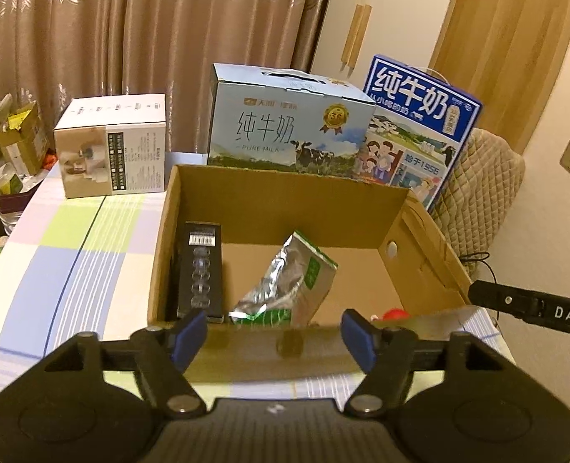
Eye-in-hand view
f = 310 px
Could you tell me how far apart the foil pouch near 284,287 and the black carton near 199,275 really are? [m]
Around 0.110 m.

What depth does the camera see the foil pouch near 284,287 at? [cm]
Looks like 36.4 cm.

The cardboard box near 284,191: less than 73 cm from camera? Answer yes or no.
yes

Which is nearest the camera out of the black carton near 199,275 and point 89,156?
It looks like the black carton near 199,275 is nearer.

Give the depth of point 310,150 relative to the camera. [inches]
20.7 in from the camera.

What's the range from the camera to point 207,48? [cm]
Depth: 115.0 cm.

